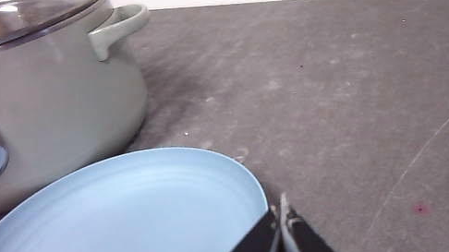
Which way does the lid at 20,4 travel if it's shoved outward, away from the photo's middle, right or left?
left
Which side edge, right or left, would the lid at 20,4 leave the frame through if it took the longest horizontal path out?
right
